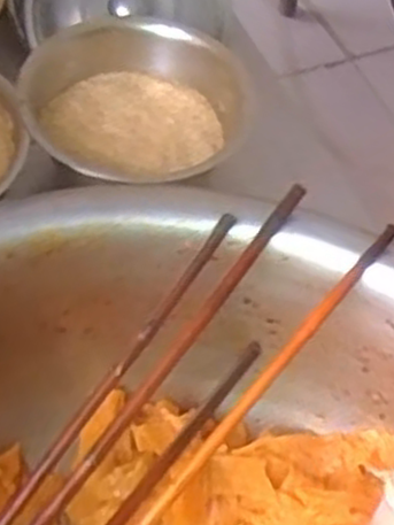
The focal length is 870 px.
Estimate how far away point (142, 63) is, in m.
0.671
